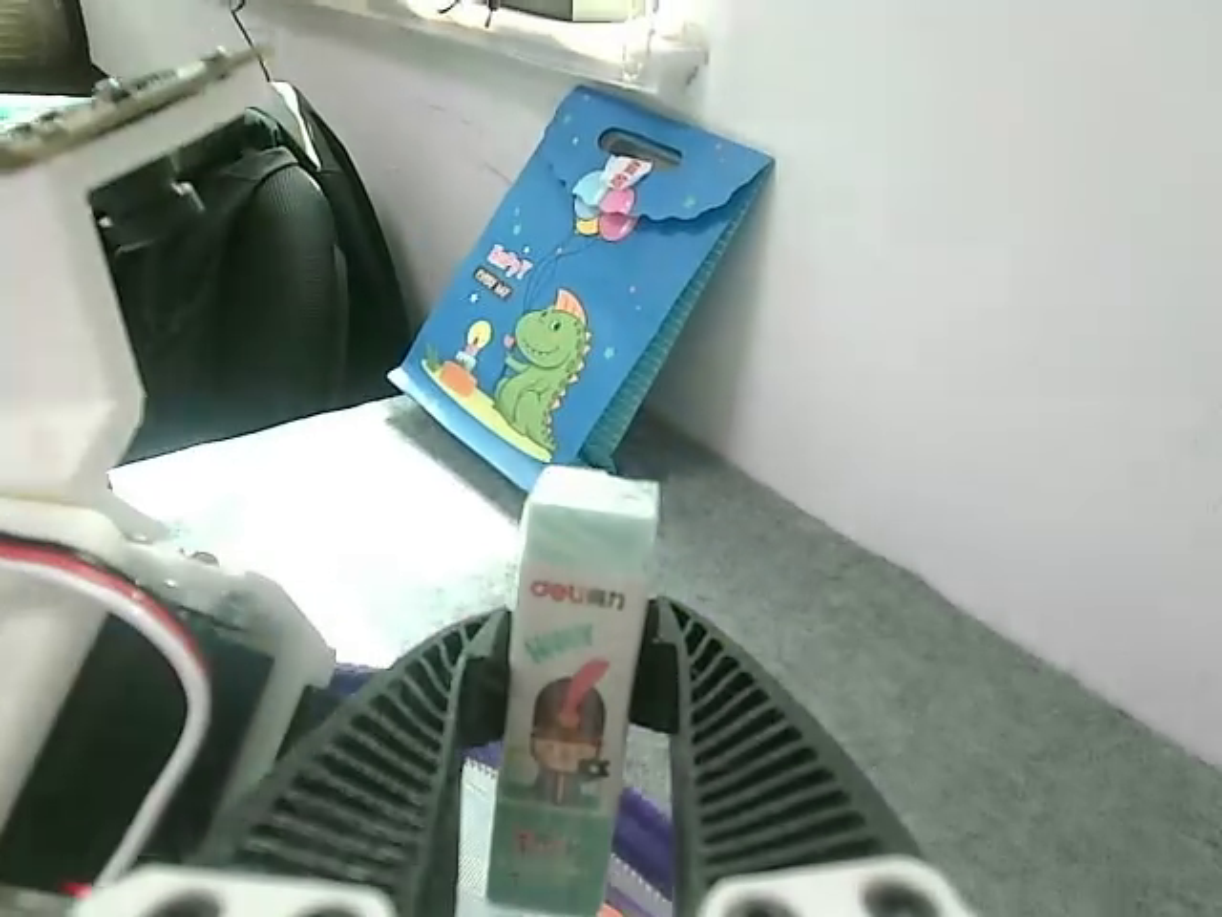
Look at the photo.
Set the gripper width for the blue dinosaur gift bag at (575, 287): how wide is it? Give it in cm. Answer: approx. 27.1 cm
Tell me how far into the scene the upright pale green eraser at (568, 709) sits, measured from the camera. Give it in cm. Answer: approx. 12.1 cm
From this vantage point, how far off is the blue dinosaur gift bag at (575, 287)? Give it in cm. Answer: approx. 62.4 cm
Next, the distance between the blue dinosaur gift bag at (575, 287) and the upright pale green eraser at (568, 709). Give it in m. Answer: approx. 0.529 m
